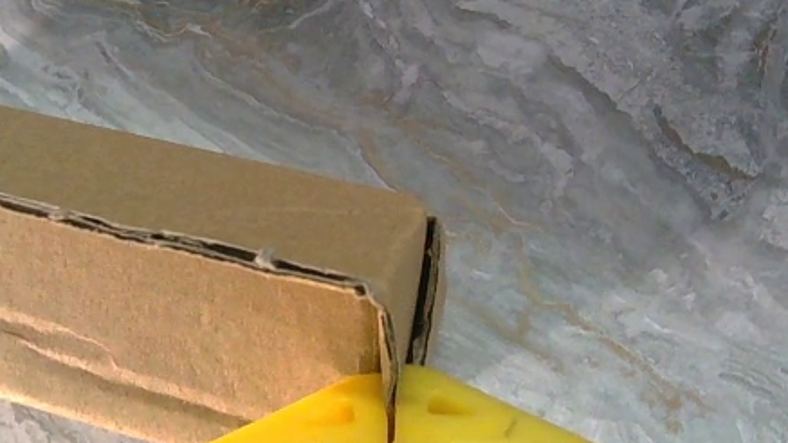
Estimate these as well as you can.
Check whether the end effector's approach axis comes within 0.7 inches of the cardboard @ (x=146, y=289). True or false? False
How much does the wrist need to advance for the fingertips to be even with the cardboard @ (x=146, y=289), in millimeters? 8
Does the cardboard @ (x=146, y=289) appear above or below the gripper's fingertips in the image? Above
